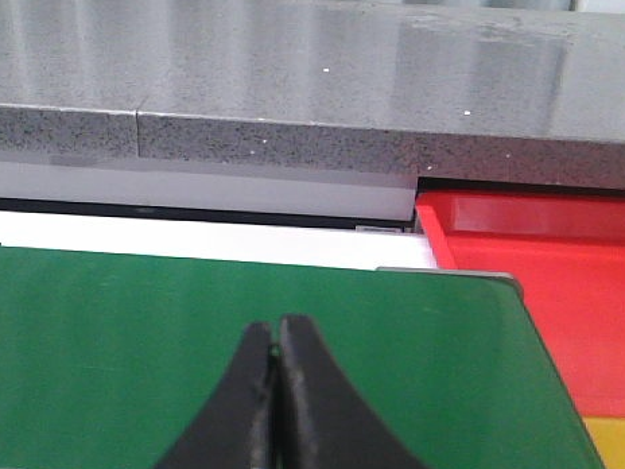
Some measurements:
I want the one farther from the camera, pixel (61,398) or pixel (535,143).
Pixel (535,143)
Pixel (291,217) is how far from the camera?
Approx. 55.7 cm
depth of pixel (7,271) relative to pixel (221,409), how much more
Approx. 25.5 cm
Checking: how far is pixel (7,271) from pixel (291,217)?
Approx. 26.2 cm
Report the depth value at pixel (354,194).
Approx. 54.4 cm
